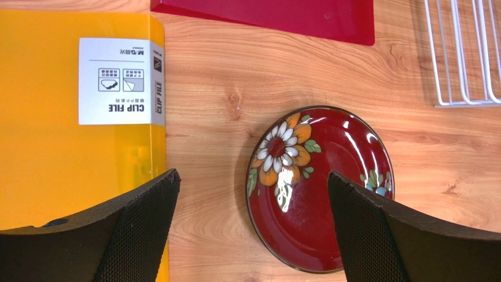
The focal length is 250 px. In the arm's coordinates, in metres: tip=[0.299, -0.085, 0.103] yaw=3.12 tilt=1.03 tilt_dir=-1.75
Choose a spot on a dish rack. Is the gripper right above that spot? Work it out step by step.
Dish rack: pixel (455, 100)
Spot straight below the gripper: (228, 175)
Error right in the image ≈ 0.288 m
Error up in the image ≈ 0.098 m
Image right, in the arm's axes = (cos(yaw), sin(yaw)) = (cos(3.12), sin(3.12)) = (-1.000, 0.022)
Image up, in the arm's axes = (-sin(yaw), cos(yaw)) = (-0.022, -1.000)
Move = error right × image right + error up × image up = 0.288 × (-1.000, 0.022) + 0.098 × (-0.022, -1.000) = (-0.290, -0.092) m
Goal = tip + move = (0.299, -0.085) + (-0.290, -0.092) = (0.009, -0.177) m
Length of the move = √((-0.290)² + (-0.092)²) = 0.304 m
Lined up (within 0.02 m)? 0.304 ≥ 0.02, so no
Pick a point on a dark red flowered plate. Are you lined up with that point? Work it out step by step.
Dark red flowered plate: pixel (319, 141)
Spot straight below the gripper: (228, 175)
Error right in the image ≈ 0.089 m
Error up in the image ≈ 0.035 m
Image right, in the arm's axes = (cos(yaw), sin(yaw)) = (cos(3.12), sin(3.12)) = (-1.000, 0.022)
Image up, in the arm's axes = (-sin(yaw), cos(yaw)) = (-0.022, -1.000)
Move = error right × image right + error up × image up = 0.089 × (-1.000, 0.022) + 0.035 × (-0.022, -1.000) = (-0.090, -0.033) m
Goal = tip + move = (0.299, -0.085) + (-0.090, -0.033) = (0.209, -0.118) m
Length of the move = √((-0.090)² + (-0.033)²) = 0.096 m
Lined up (within 0.02 m)? 0.096 ≥ 0.02, so no
